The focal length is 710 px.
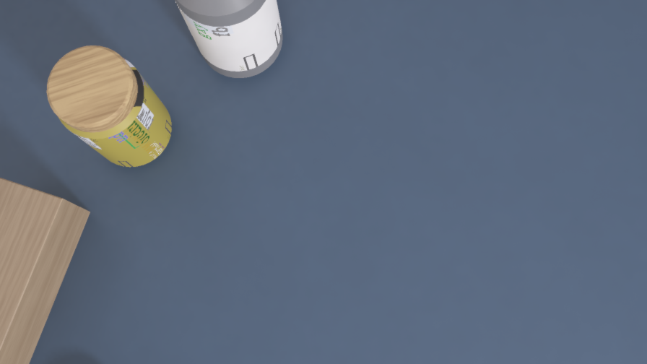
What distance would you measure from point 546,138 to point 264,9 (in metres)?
0.238

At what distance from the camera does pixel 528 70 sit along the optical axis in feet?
1.844

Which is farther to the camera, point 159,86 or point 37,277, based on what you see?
point 159,86

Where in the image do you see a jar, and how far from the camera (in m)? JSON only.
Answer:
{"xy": [109, 105], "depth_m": 0.453}

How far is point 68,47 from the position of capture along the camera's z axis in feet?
1.887

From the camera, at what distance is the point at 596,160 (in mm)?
545

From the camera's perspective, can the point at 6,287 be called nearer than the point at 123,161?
Yes

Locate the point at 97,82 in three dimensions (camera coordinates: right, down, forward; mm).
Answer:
(-145, -64, 456)

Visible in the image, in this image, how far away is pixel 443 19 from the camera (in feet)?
1.880

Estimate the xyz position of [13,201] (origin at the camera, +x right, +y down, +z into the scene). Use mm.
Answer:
(-215, 13, 491)

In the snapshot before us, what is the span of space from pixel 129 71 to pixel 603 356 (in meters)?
0.387

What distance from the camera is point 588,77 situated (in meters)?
0.560

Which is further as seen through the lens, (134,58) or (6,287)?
(134,58)

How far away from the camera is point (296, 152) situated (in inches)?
21.74

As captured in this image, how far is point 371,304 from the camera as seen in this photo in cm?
52.6

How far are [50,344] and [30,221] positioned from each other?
10.1cm

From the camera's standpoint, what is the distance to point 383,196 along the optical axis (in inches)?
21.39

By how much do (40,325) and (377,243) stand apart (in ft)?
0.838
